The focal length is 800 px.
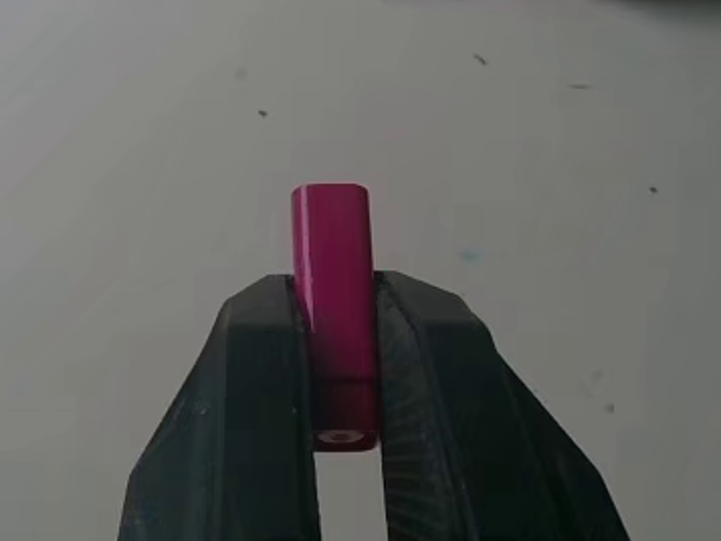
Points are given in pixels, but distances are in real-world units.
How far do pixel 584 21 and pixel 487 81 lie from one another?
57 millimetres

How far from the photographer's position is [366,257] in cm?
9.7

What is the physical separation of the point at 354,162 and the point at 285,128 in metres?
0.024

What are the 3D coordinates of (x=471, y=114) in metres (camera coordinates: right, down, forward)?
(0.035, -0.050, 0.258)

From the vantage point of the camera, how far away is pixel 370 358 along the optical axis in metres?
0.092

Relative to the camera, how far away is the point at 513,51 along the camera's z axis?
28.1 centimetres

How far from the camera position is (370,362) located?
0.303 ft

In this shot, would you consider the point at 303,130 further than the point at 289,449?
Yes

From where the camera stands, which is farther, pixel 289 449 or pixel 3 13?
pixel 3 13

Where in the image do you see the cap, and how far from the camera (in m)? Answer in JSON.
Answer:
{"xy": [332, 305], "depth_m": 0.095}

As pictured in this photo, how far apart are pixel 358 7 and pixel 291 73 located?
0.150ft

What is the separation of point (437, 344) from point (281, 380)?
15 millimetres

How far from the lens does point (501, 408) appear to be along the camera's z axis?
72mm

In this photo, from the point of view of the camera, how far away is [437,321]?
0.081 meters

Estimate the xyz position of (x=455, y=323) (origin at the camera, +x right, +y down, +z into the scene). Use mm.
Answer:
(9, 5, 81)

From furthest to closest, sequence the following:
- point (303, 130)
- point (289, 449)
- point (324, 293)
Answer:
point (303, 130)
point (324, 293)
point (289, 449)

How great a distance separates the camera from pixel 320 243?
97 mm

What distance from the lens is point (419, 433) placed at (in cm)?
7.4
